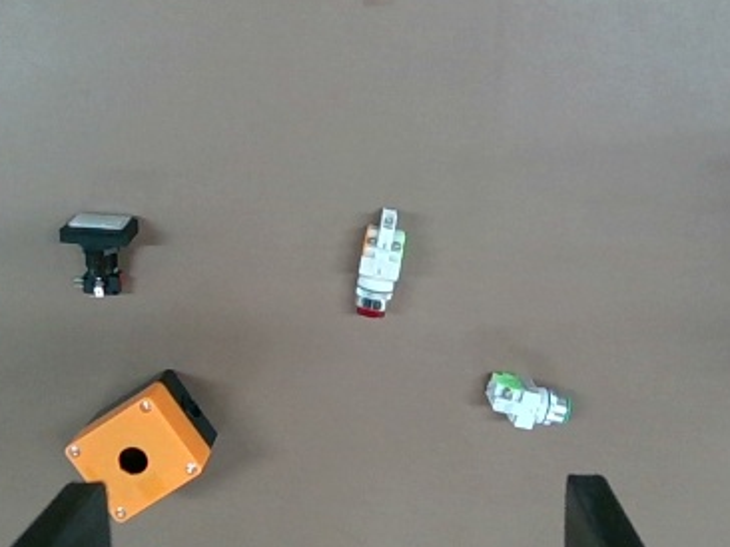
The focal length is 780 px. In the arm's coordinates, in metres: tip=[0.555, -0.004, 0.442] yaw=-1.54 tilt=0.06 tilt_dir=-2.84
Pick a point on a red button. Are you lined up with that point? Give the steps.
Red button: at (379, 266)
Spot straight below the gripper: (368, 199)
Offset right in the picture: about 0.008 m
Offset up in the picture: about -0.046 m
Picture right, in the arm's axes = (cos(yaw), sin(yaw)) = (cos(-1.54), sin(-1.54)) = (0.031, -1.000)
Picture up, in the arm's axes = (-sin(yaw), cos(yaw)) = (1.000, 0.031)
Move = offset right * picture right + offset up * picture up = 0.008 * (0.031, -1.000) + (-0.046) * (1.000, 0.031) = (-0.046, -0.009) m
Goal = tip + move = (0.555, -0.004) + (-0.046, -0.009) = (0.509, -0.013) m
Length of the move = sqrt((-0.046)^2 + (-0.009)^2) = 0.047 m
Lined up (within 0.02 m)? 0.047 >= 0.02, so no
